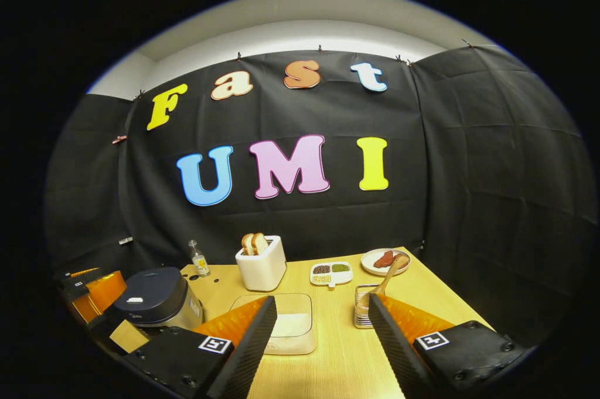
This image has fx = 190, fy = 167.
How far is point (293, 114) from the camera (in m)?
0.775
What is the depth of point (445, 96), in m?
0.704
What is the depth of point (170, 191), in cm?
74.2
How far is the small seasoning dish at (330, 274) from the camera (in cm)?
72.0
